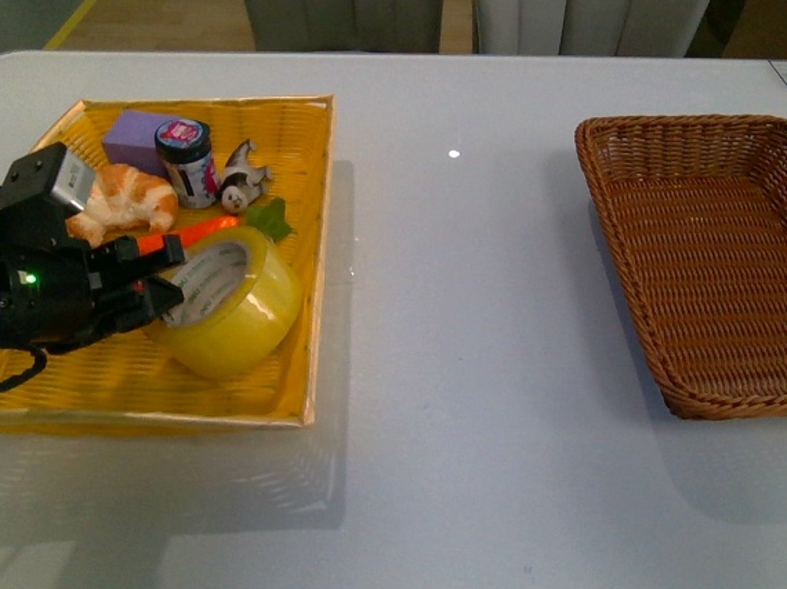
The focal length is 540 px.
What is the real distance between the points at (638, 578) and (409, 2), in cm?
130.1
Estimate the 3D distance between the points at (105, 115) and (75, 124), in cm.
3.3
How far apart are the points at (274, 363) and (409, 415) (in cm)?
11.7
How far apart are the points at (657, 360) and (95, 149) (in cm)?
60.6
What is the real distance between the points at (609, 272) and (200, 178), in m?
0.408
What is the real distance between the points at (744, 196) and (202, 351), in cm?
56.4
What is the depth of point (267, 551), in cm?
38.3
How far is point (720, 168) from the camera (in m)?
0.609
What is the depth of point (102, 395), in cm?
43.0
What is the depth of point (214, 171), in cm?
56.8
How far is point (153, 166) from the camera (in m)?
0.542
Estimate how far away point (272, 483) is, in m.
0.403
